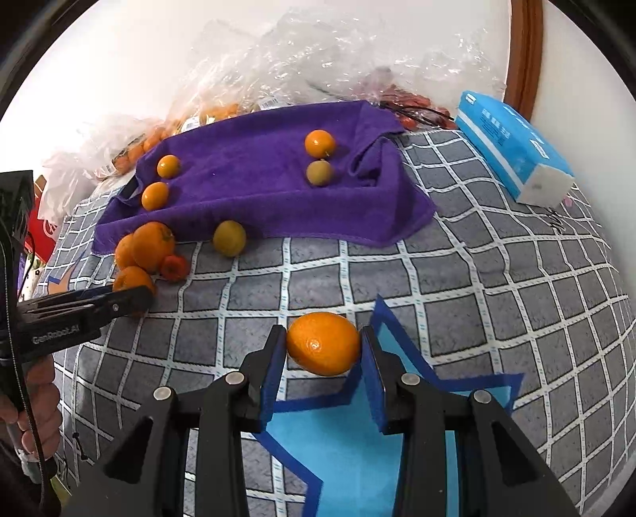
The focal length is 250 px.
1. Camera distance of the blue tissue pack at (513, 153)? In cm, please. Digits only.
16.4
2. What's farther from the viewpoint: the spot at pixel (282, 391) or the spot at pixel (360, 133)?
spot at pixel (360, 133)
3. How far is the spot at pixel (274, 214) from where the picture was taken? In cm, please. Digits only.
17.5
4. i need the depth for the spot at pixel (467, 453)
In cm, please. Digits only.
4.8
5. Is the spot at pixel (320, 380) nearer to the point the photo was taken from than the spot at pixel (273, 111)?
Yes.
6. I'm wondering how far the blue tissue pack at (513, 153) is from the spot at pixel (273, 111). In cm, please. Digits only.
29.7
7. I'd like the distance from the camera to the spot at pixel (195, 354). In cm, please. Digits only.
14.3
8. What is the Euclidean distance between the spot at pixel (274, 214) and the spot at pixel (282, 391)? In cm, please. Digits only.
12.1
